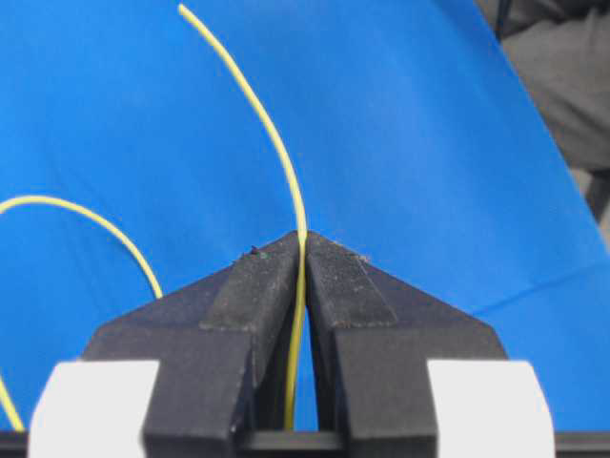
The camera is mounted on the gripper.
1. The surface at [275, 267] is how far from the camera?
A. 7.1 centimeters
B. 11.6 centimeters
B.
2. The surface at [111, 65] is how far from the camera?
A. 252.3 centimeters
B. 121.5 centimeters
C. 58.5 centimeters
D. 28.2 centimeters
D.
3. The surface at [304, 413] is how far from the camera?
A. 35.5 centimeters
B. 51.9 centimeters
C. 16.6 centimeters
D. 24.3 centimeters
D.
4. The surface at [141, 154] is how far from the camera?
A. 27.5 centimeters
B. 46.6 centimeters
A.
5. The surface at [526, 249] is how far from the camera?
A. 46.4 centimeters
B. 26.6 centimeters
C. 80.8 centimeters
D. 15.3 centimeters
B.
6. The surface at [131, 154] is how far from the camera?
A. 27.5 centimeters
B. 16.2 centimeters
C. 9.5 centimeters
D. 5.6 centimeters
A.
